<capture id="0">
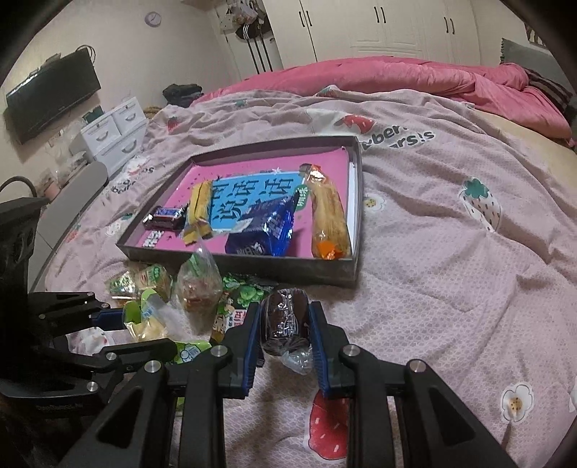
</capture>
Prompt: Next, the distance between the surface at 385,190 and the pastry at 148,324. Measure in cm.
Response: 26.8 cm

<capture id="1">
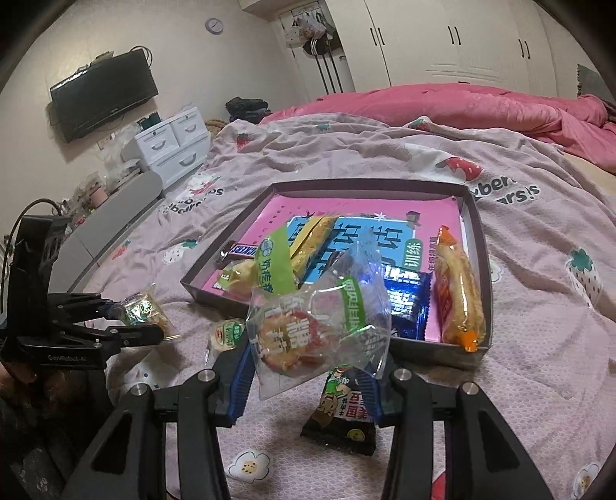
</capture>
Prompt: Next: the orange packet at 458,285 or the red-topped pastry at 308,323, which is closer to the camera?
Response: the red-topped pastry

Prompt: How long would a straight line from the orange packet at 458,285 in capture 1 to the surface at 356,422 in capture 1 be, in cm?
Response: 11.2 cm

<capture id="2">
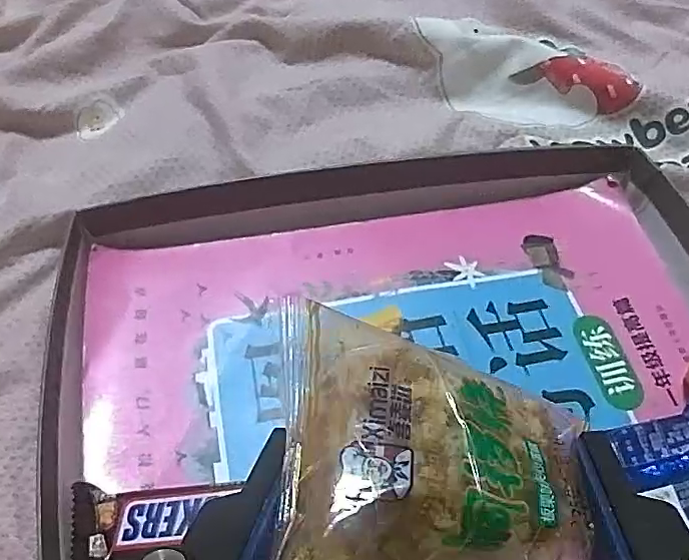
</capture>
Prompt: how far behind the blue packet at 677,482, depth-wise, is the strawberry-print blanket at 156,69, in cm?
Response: 20.2 cm

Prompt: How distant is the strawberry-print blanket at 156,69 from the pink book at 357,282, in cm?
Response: 22.4 cm

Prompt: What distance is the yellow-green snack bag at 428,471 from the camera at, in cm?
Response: 8.9 cm

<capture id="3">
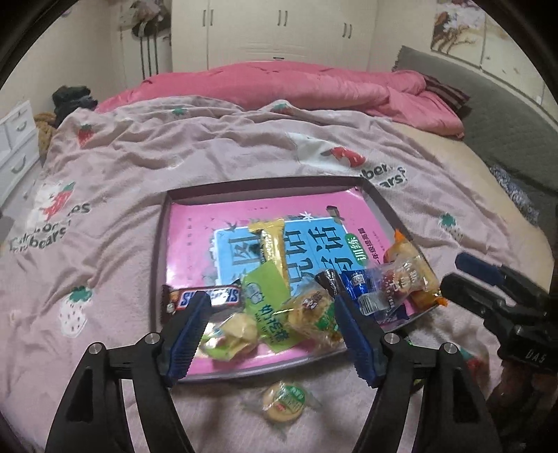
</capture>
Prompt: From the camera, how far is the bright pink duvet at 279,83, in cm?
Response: 59.8 cm

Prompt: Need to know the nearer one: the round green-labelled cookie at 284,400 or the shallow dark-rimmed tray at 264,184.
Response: the round green-labelled cookie

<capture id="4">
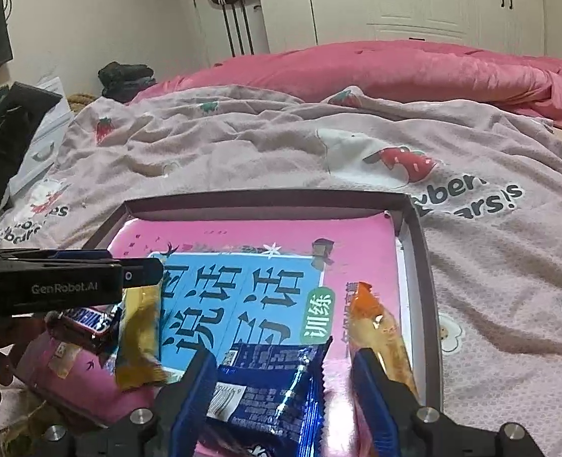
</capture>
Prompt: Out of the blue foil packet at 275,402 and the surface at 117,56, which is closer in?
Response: the blue foil packet at 275,402

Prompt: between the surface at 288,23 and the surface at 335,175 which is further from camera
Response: the surface at 288,23

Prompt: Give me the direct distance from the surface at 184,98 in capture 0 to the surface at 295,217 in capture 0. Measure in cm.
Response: 224.5 cm

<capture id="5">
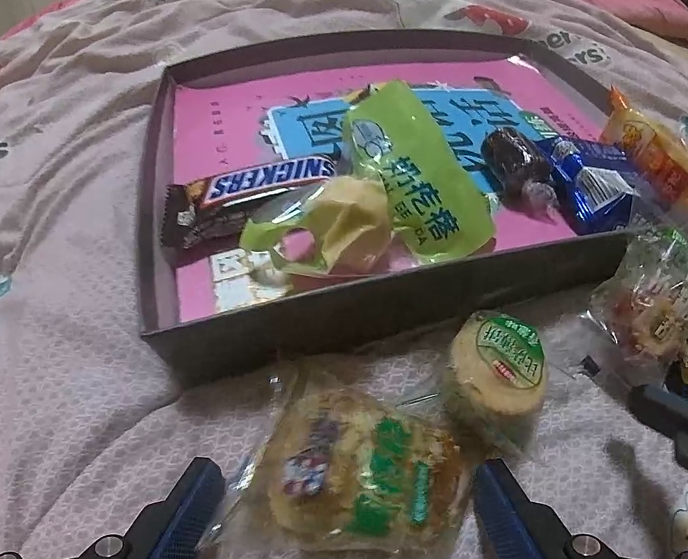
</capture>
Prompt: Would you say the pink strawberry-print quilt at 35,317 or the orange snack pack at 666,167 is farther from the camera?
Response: the orange snack pack

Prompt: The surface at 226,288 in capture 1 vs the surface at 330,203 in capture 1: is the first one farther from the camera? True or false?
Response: false

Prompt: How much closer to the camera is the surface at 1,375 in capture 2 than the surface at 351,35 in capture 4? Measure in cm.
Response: 185.3 cm

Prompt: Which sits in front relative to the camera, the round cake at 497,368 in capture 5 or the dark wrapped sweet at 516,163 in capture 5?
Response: the round cake

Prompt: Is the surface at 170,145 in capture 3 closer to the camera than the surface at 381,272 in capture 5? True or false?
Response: false

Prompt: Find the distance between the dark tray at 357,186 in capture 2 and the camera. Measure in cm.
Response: 30.7 cm

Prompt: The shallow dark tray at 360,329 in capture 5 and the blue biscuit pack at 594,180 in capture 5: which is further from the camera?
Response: the blue biscuit pack

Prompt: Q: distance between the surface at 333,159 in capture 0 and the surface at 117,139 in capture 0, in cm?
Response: 157.0 cm

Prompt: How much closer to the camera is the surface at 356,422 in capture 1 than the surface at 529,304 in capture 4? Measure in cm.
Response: 4.2 cm

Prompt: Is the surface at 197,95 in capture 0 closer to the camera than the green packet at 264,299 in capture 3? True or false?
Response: false

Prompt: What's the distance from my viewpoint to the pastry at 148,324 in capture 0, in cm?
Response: 13.4 cm

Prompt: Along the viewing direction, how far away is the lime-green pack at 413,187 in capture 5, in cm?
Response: 15.0 cm

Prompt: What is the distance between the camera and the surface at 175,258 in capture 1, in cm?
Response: 35.7 cm

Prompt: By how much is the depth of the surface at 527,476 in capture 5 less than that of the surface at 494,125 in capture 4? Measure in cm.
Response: 28.3 cm

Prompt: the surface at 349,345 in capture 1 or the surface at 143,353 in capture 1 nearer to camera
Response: the surface at 349,345 in capture 1

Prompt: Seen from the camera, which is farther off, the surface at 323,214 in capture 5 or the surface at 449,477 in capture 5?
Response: the surface at 323,214 in capture 5

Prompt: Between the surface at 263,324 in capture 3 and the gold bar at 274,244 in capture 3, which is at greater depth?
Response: the gold bar at 274,244 in capture 3

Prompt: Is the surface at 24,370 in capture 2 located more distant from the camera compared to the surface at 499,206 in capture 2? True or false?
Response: false

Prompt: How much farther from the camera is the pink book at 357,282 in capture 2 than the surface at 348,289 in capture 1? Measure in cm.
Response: 20.1 cm

